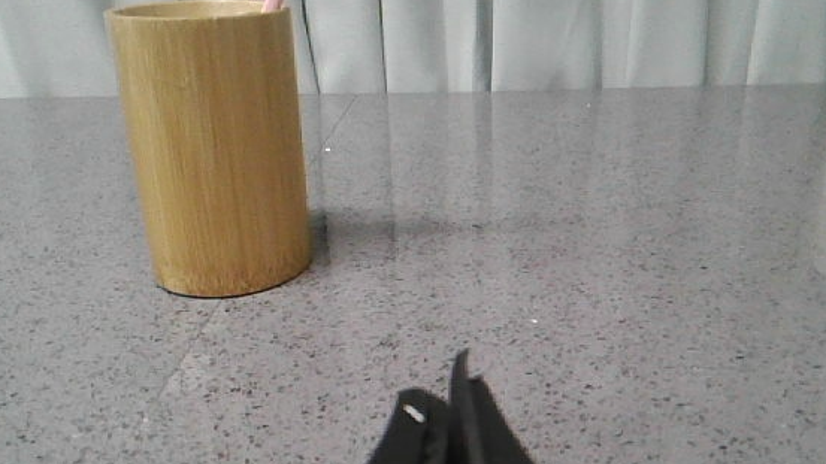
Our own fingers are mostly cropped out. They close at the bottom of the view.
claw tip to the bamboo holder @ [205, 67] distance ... 0.245 m
